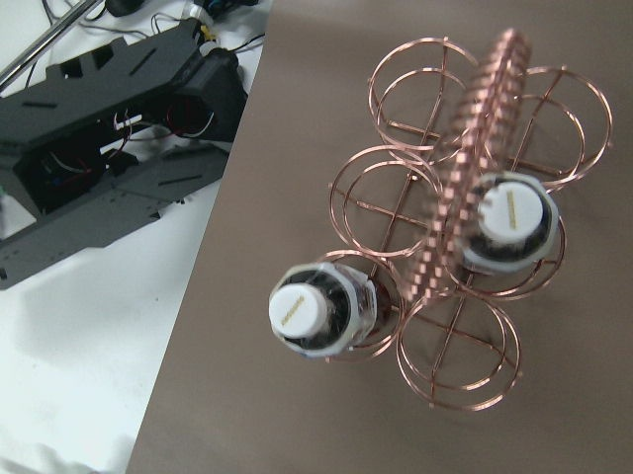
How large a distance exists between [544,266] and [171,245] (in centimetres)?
41.9

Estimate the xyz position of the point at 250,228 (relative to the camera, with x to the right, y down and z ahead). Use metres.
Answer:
(-0.073, -0.012, 0.505)

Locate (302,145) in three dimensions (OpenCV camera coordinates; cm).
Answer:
(-1.6, -10.1, 49.5)

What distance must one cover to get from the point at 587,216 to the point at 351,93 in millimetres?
258

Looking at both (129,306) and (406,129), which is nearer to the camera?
(406,129)

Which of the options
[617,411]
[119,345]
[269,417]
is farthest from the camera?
[119,345]

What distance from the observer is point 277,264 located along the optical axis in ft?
1.620

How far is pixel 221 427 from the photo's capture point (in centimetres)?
50.0

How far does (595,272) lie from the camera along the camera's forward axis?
16.48 inches

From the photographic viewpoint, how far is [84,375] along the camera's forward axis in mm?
583

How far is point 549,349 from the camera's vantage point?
424 mm

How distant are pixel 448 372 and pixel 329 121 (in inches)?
11.06

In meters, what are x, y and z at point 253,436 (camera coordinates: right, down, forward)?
(-0.067, 0.211, 0.490)

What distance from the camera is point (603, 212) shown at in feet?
1.377

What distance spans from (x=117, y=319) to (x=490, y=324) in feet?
1.448

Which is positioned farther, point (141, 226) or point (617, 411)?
point (141, 226)

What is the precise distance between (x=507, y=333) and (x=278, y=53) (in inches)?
14.81

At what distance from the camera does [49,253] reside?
1.904 ft

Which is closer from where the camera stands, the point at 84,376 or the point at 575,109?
the point at 575,109

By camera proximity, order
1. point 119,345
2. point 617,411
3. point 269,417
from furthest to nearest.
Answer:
point 119,345 → point 269,417 → point 617,411

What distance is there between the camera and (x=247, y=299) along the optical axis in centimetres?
50.0

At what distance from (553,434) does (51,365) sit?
0.591m

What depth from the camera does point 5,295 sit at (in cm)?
63.3
